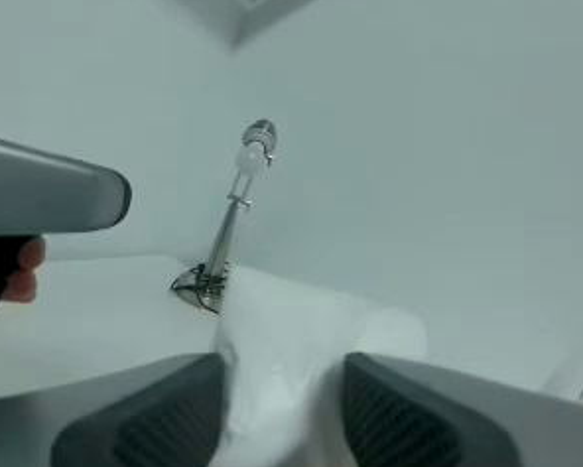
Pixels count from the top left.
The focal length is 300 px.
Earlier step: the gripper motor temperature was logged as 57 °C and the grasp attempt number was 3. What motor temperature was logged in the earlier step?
The logged motor temperature was 57 °C.

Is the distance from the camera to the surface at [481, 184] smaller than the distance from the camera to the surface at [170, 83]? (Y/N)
Y.

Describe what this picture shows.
Two dark, ridged gripper fingers frame a crumpled white sheet-like item, with a silver jointed-arm object behind it and a hand holding a grey device at the left, all against a pale background.

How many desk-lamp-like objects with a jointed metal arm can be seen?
There is one.

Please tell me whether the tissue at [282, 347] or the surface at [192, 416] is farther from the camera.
The tissue at [282, 347].

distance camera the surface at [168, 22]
62.2 centimetres.

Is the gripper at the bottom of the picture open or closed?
It is open.

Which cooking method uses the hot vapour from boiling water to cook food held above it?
That method is called steaming.

